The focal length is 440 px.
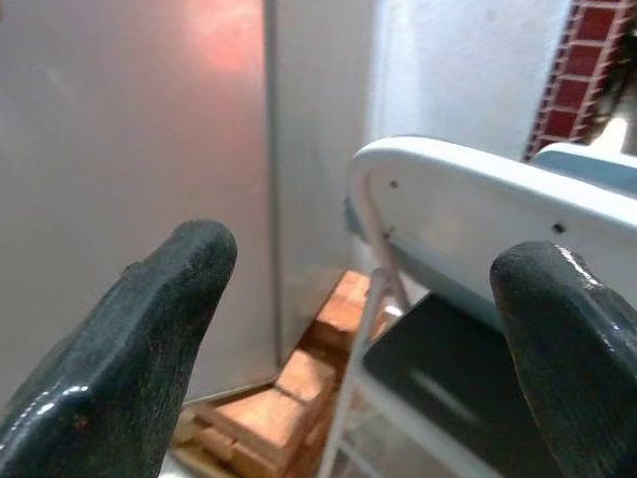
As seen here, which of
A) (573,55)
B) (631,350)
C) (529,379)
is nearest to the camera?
(631,350)

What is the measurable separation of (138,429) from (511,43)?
0.867 m

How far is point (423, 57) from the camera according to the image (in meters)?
0.836

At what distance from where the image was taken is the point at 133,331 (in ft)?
0.207

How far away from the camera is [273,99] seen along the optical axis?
539 millimetres

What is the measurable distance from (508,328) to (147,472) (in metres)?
0.076

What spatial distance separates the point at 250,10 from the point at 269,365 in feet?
1.904

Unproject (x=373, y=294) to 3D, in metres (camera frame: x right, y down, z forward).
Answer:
(0.076, 0.078, 0.605)

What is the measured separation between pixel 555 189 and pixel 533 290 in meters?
0.231

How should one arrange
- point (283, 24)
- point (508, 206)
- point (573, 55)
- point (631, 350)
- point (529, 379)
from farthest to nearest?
point (573, 55), point (283, 24), point (508, 206), point (529, 379), point (631, 350)

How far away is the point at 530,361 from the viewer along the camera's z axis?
0.284 ft

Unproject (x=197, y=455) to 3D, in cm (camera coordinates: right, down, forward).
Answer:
(-24.5, 43.8, 86.8)

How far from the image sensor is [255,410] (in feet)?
2.570

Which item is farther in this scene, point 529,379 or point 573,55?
point 573,55

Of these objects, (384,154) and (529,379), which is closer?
(529,379)

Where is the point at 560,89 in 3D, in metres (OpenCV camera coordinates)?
(0.412, -0.254, 0.735)

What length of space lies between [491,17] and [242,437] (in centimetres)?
86.5

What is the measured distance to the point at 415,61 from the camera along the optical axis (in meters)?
0.846

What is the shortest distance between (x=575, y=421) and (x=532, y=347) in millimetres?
16

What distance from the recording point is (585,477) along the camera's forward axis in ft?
0.231

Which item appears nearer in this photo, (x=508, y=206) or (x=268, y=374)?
(x=508, y=206)

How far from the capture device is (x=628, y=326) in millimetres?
65

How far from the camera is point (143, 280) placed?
0.072 m
